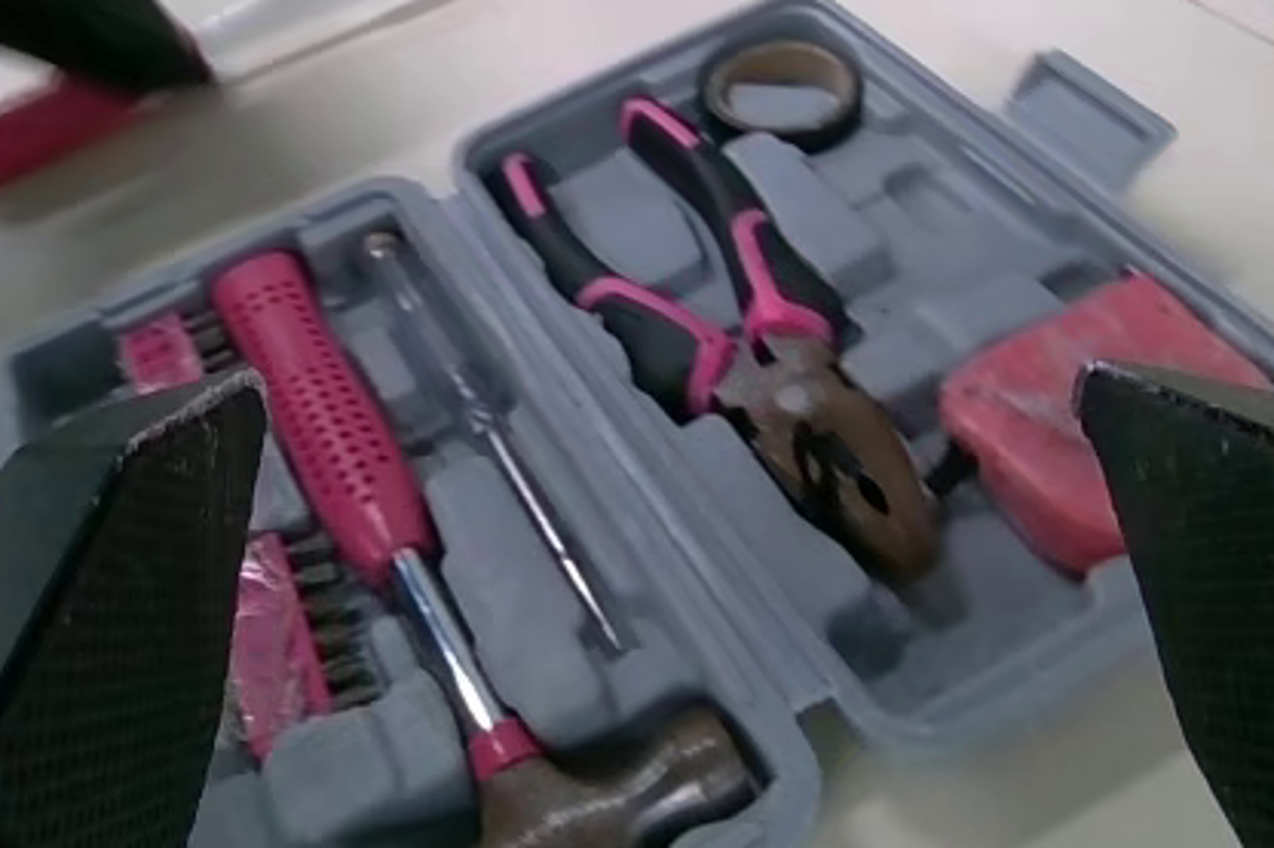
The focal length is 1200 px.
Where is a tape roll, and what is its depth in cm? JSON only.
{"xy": [788, 62], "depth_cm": 33.7}
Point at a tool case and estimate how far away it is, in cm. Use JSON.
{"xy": [957, 218], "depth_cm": 28.9}
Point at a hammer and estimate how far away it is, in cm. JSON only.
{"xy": [571, 843], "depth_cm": 19.5}
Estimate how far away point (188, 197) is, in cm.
36.1
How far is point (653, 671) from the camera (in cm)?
21.8
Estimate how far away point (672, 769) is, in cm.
20.4
